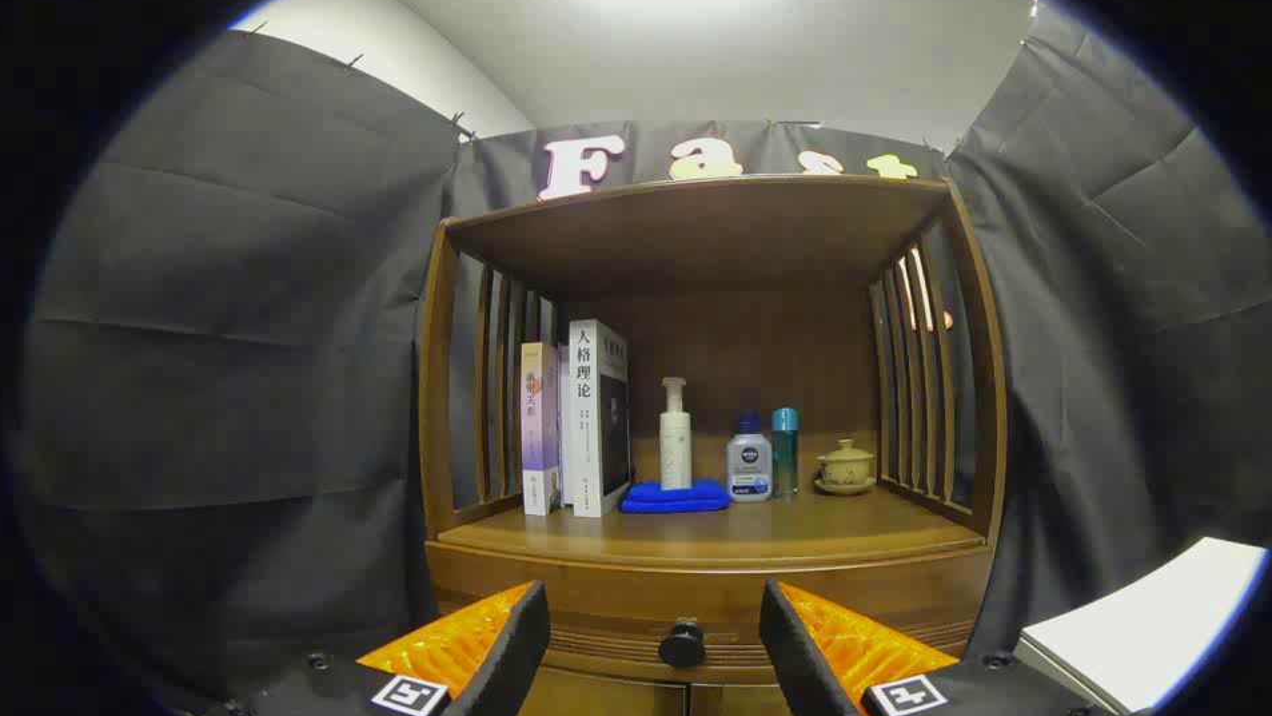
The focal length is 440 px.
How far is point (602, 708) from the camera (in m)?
0.333
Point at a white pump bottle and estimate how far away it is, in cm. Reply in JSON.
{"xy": [674, 420], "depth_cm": 59.5}
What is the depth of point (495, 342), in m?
0.530
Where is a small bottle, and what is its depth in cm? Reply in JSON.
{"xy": [788, 413], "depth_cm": 57.7}
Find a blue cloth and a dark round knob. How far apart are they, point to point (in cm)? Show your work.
Blue cloth: at (704, 496), depth ≈ 53.4 cm
Dark round knob: at (681, 647), depth ≈ 28.9 cm
Gap across the image ≈ 9.4 cm
Depth gap = 53.4 - 28.9 = 24.5 cm
Straight-line distance = √(gap across the image² + depth gap²) = √(9.4² + 24.5²) = 26.2 cm
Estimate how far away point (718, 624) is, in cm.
32.6
